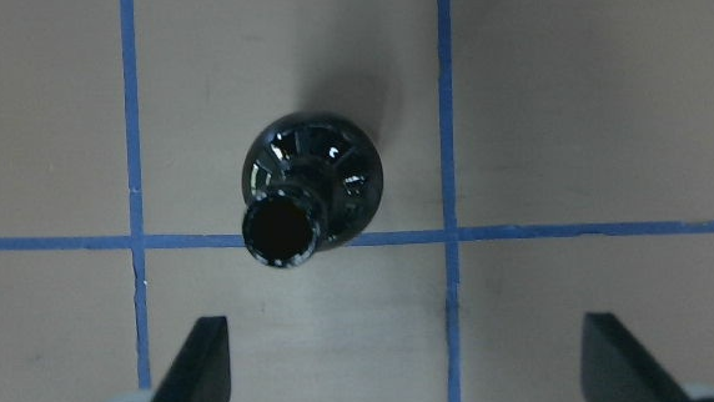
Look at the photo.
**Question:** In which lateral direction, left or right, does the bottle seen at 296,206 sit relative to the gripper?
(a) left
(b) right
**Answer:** a

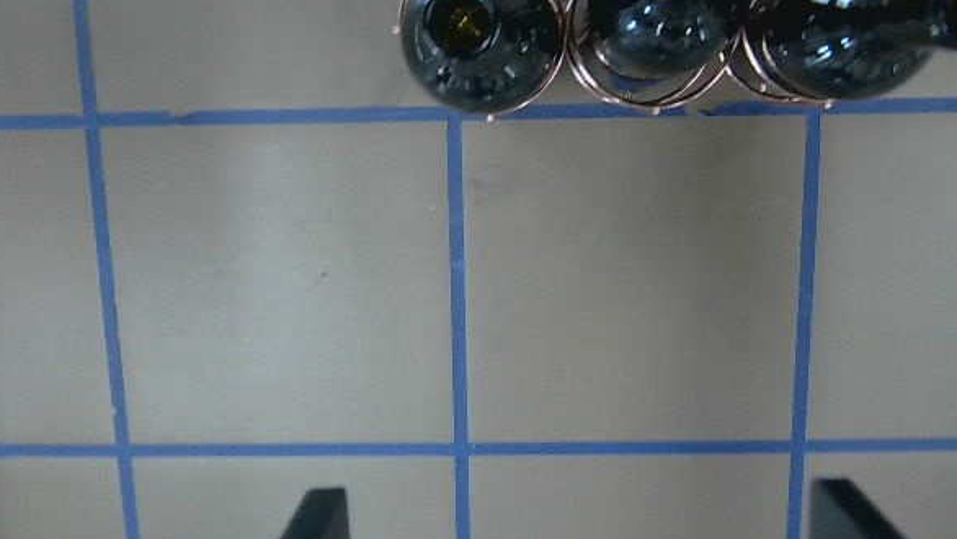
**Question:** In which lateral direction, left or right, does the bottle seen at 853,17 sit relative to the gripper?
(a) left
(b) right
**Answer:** b

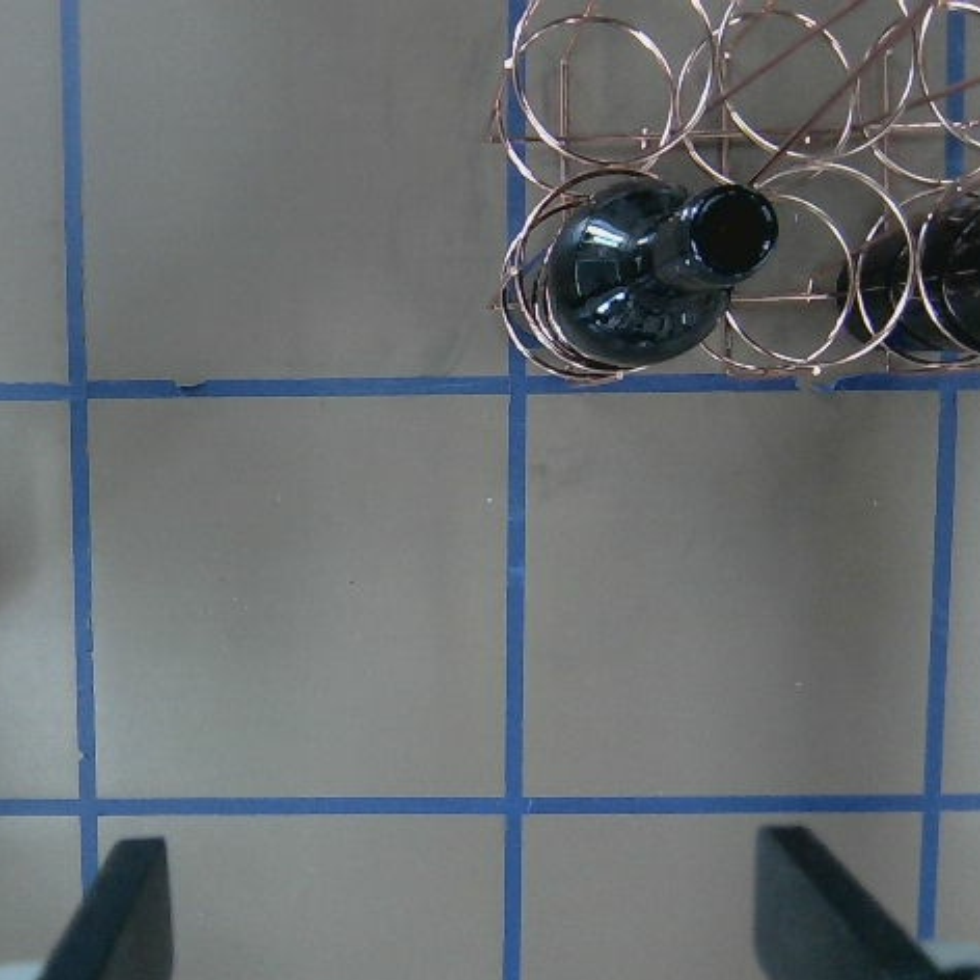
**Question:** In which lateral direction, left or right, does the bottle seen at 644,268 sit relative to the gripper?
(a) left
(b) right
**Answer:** b

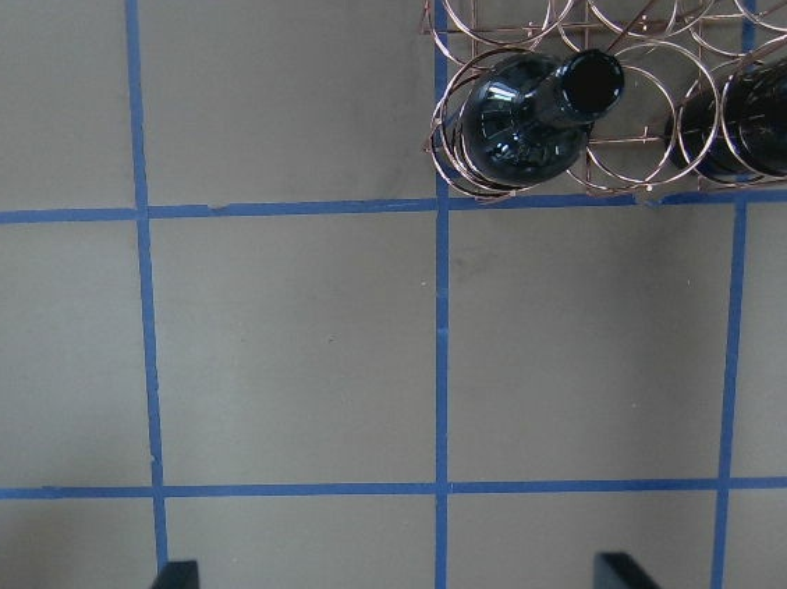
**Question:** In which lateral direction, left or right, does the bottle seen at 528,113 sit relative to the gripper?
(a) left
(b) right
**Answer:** b

